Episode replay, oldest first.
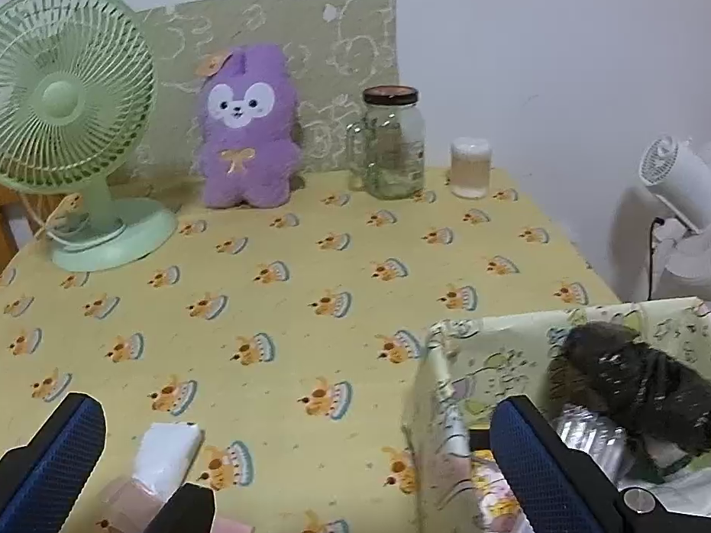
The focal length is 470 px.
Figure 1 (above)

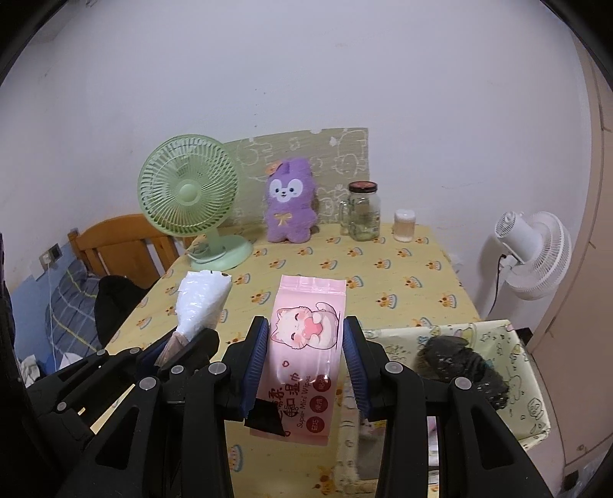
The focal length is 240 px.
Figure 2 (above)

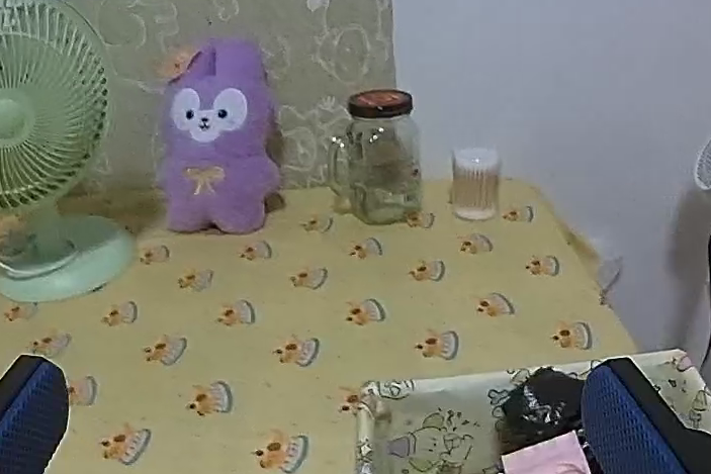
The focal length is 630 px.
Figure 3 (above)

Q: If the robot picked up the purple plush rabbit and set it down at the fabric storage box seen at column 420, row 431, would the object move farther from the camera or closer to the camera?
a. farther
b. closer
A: b
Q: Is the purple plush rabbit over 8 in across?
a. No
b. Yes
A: a
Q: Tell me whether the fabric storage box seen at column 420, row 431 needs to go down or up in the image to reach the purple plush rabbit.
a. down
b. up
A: b
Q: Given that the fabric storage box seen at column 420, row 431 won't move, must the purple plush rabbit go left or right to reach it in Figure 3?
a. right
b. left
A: a
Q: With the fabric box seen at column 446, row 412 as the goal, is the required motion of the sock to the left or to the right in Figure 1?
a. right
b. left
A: a
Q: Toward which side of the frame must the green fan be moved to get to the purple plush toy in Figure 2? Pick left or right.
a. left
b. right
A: b
